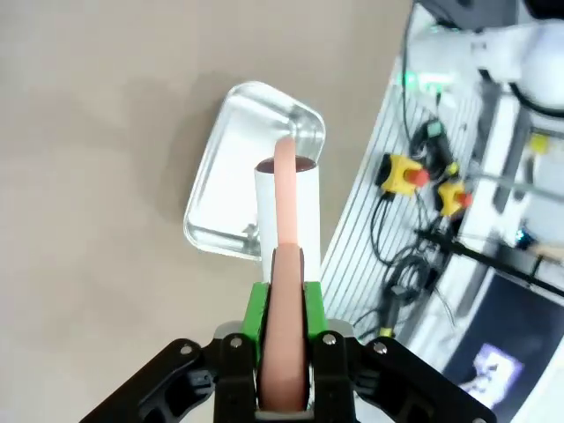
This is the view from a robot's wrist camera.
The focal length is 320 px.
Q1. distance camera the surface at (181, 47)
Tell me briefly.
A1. It's roughly 30.9cm from the lens.

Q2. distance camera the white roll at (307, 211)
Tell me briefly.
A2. It's roughly 19.9cm from the lens.

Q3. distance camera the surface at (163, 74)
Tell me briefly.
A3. It's roughly 31.0cm from the lens.

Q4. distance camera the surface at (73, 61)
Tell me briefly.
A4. It's roughly 25.8cm from the lens.

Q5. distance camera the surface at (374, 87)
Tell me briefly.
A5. It's roughly 44.5cm from the lens.

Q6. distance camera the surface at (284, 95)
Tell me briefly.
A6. It's roughly 32.3cm from the lens.

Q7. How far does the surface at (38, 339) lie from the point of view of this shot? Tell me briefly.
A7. About 31.6cm.

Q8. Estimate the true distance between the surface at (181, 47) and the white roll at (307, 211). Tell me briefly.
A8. Best guess: 25.0cm.

